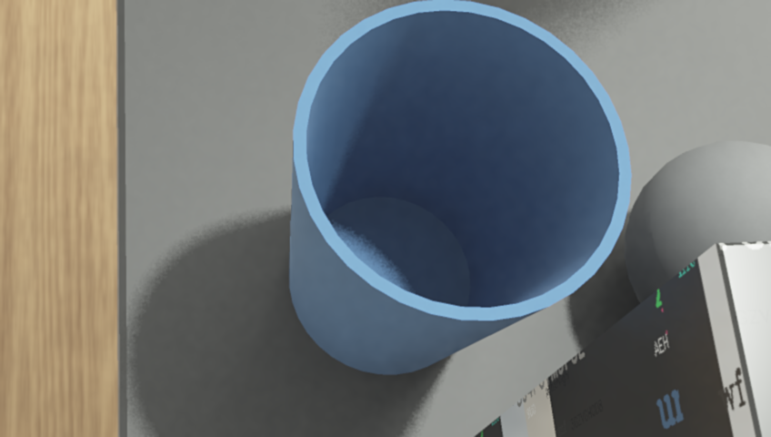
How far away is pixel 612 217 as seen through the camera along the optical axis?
317 mm

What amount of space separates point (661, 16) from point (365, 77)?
0.510ft

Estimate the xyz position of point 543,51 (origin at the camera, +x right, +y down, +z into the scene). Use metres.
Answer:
(0.039, -0.041, 0.333)

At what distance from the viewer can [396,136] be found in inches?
14.86

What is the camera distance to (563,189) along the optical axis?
0.349m

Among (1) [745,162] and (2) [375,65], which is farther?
(1) [745,162]

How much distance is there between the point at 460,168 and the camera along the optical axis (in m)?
0.386

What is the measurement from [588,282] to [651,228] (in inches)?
1.66

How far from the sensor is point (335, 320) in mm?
350

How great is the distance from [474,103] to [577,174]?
0.037m

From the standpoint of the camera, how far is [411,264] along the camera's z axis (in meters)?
0.402

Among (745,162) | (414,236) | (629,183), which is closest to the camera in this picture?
(629,183)

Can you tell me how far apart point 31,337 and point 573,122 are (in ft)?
3.250

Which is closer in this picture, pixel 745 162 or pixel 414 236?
pixel 745 162

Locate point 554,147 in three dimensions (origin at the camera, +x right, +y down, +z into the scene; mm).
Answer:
(44, -18, 350)

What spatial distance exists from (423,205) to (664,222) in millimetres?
74

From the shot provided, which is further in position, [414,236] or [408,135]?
[414,236]

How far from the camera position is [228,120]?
1.349ft

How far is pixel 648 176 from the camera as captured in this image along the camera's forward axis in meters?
0.434

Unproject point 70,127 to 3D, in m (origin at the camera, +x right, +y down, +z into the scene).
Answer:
(-0.310, -0.089, 1.328)

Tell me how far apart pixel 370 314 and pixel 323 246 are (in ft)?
0.084

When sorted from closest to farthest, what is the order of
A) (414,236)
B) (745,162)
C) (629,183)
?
1. (629,183)
2. (745,162)
3. (414,236)

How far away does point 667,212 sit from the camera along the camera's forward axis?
1.234 feet
